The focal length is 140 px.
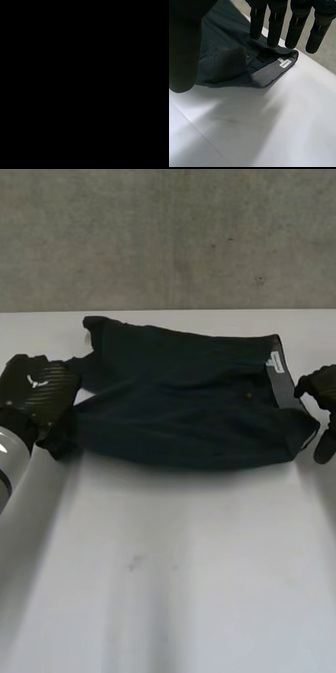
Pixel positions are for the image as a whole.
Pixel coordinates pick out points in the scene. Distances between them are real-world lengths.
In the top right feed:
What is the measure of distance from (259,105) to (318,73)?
11.92 inches

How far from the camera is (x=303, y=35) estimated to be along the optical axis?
1.857 feet

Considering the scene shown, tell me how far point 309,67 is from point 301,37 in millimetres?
155

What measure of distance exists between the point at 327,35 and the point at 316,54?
0.083 m

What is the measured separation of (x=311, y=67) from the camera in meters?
0.500

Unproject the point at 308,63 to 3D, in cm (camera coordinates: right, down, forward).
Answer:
(21.1, -7.6, 51.4)

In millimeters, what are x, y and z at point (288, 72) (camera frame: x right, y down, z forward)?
(110, -35, 422)

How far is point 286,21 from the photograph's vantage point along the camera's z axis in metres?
0.584

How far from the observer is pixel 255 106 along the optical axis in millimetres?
293

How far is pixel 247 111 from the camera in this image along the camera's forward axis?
278 millimetres

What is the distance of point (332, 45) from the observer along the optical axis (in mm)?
523

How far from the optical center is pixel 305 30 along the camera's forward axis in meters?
0.556

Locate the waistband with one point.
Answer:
(267, 77)

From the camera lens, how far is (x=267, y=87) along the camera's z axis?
1.131 ft
